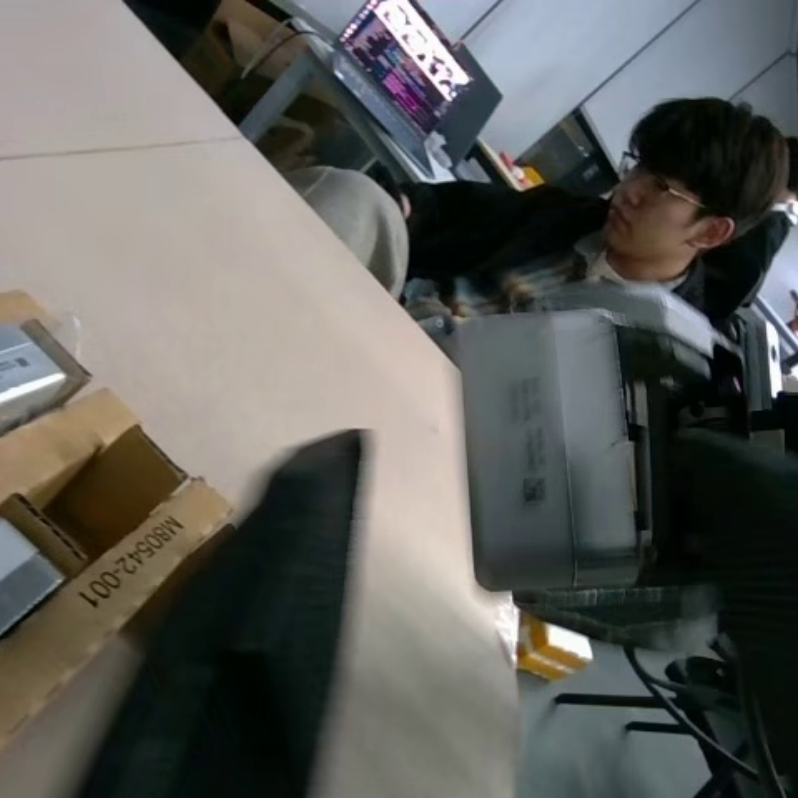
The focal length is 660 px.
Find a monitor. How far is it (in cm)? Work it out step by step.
Pixel: (393, 40)
Edge pixels: (379, 85), (438, 31)
Size in the image = sqrt((438 - 379)^2 + (85 - 31)^2) = 80 px
Actual size ≈ 17.6 cm
Depth = focal length * actual size / size in the image = 660 * 17.6 / 80 = 145.2 cm
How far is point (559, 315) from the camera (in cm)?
10.7
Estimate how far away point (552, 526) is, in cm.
9.7
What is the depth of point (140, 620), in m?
0.223
